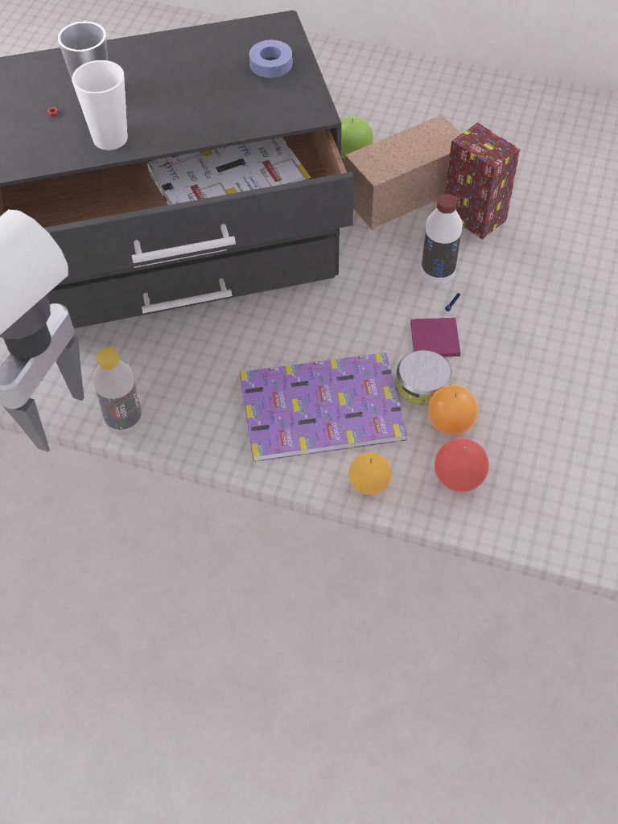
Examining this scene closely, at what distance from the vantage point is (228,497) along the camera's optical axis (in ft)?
7.503

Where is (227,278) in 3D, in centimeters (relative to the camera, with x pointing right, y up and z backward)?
(-12.9, 21.2, -174.1)

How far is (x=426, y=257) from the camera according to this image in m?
1.773

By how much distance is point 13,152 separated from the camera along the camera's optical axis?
5.017ft

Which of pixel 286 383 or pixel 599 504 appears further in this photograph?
pixel 286 383

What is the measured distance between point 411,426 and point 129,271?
489 mm

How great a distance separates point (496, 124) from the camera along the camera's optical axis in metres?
2.029

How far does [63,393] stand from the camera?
1.684 m

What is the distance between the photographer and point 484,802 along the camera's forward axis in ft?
6.323

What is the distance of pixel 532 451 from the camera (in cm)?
161.6

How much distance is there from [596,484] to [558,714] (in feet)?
2.056

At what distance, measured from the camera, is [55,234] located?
4.780 ft

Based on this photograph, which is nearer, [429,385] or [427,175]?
[429,385]

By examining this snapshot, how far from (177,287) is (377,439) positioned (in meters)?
0.405

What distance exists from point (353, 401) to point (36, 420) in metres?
0.488

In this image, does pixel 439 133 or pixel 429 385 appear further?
pixel 439 133

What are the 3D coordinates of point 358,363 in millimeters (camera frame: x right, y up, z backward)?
(76, 75, -1695)
